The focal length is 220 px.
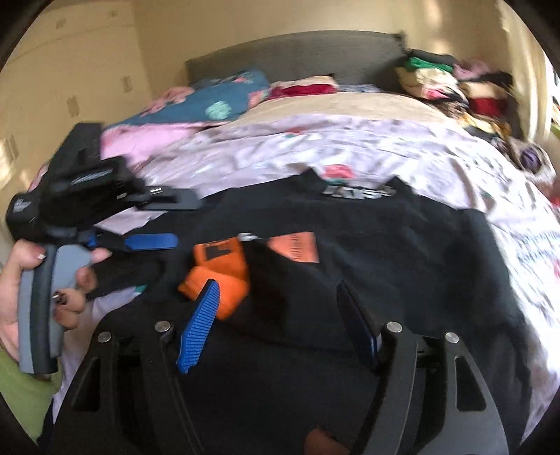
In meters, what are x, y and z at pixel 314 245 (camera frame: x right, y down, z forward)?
(0.036, 0.015, 0.210)

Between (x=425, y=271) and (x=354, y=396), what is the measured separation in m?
0.129

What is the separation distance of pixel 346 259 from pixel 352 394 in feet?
0.398

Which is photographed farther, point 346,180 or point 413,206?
point 346,180

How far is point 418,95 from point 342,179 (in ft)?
4.761

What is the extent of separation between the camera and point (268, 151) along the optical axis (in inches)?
17.75

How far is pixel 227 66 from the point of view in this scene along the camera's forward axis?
62.04 inches

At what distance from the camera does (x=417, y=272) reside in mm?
167

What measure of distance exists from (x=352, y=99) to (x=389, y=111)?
0.355 m

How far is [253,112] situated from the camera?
1.016m

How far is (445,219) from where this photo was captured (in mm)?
197

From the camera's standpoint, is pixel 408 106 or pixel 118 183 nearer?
pixel 118 183

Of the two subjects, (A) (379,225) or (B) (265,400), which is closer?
(B) (265,400)

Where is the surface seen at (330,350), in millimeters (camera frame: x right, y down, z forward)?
(38, 87, 135)

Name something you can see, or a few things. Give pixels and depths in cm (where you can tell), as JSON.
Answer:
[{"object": "black shirt", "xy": [403, 245], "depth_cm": 19.2}, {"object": "orange cuff", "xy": [217, 279]}, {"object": "bed", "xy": [349, 151], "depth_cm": 39.9}]

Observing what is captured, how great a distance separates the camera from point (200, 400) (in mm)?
110

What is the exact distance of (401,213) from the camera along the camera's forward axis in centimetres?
22.4

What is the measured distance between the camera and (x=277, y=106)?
106.2cm
